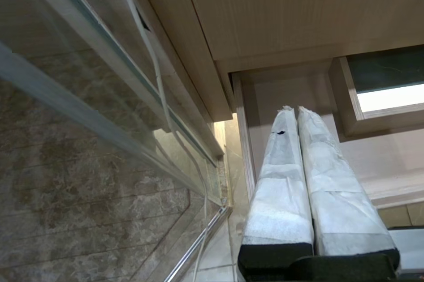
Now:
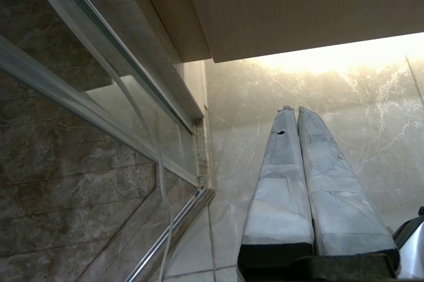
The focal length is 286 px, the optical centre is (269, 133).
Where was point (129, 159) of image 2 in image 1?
[169, 184]
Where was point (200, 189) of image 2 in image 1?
[223, 207]
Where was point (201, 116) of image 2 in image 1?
[222, 153]
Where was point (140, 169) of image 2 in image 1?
[178, 192]
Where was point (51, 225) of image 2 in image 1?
[116, 233]
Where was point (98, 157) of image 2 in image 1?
[147, 183]
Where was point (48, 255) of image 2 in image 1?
[115, 254]
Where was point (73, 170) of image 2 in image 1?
[128, 192]
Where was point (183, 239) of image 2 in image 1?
[210, 243]
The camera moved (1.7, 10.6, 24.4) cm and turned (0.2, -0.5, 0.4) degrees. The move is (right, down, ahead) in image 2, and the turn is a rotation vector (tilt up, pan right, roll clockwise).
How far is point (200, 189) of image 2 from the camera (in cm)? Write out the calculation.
Same point in image 1: (223, 207)
Lens distortion: small
Without the rotation = (223, 207) rotated by (-0.2, 0.5, -0.4) degrees = (226, 208)
Disparity in x = 226 − 200 = 26 px
Pixels from centre = 226 − 269 = -43 px
Depth = (focal length × move right − pixels from centre × move ahead) / disparity = (286 × 1.7 − (-43) × 24.4) / 26 = (486.2 − (-1049.2)) / 26 = 1535.4 / 26 = 59.1 cm
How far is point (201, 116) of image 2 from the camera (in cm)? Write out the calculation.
Same point in image 1: (222, 153)
Lens distortion: small
Without the rotation = (222, 153) rotated by (-0.2, 0.5, -0.4) degrees = (225, 154)
Disparity in y = 154 − 116 = 38 px
Pixels from centre = 154 − 133 = 21 px
Depth = (focal length × move down − pixels from centre × move ahead) / disparity = (286 × 10.6 − 21 × 24.4) / 38 = (3031.6 − 512.4) / 38 = 2519.2 / 38 = 66.3 cm
